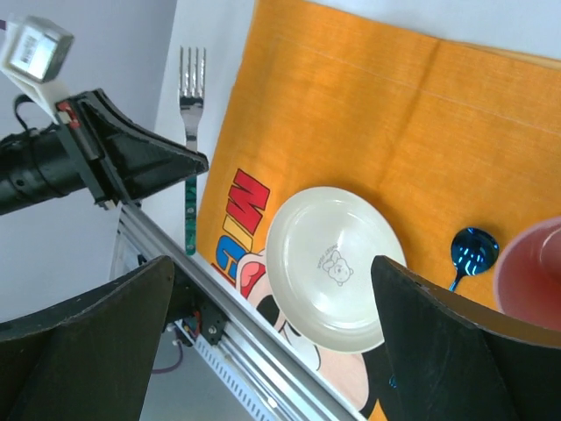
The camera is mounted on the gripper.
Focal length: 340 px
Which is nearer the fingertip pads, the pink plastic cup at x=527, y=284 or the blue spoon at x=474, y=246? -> That would be the pink plastic cup.
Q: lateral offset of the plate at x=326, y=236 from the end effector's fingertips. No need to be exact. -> Best guess: 6 centimetres to the right.
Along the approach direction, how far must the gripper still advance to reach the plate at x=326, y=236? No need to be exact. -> Around 17 centimetres to go.
